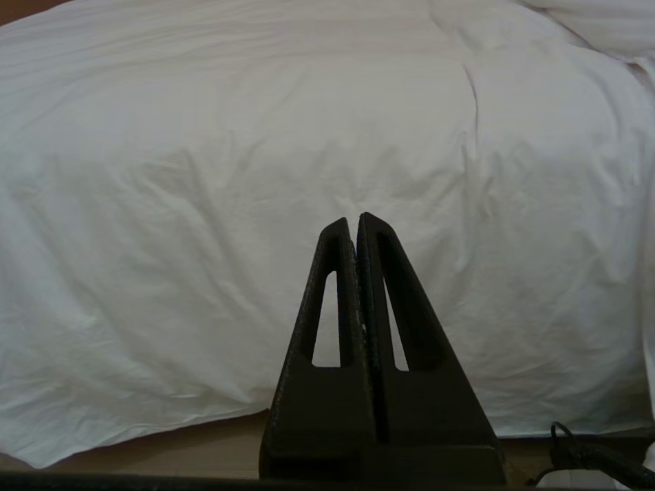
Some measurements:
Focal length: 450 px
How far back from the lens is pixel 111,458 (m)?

0.782

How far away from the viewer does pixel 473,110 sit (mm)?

512

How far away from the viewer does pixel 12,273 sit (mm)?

523

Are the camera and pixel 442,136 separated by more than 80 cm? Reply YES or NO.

NO

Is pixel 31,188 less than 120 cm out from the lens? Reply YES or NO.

YES

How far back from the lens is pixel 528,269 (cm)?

51.0

